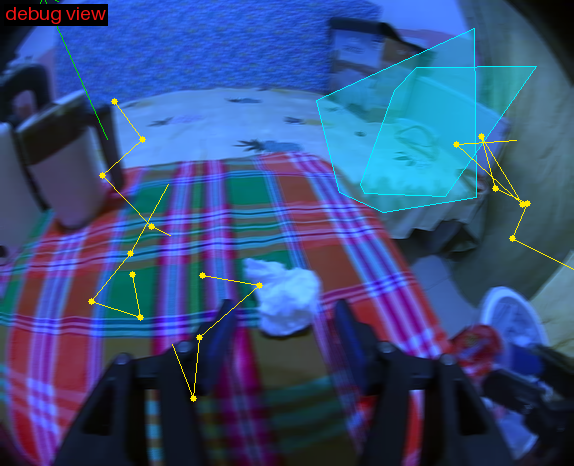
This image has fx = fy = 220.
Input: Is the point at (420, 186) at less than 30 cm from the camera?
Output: Nope.
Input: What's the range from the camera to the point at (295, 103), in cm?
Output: About 91.2 cm.
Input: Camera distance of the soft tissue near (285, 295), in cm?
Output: About 11.4 cm.
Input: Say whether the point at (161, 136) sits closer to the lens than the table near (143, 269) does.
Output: Nope.
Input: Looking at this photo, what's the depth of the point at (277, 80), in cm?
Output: About 101.0 cm.
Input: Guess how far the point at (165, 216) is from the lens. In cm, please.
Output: About 18.6 cm.
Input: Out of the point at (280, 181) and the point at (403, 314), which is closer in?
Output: The point at (403, 314).
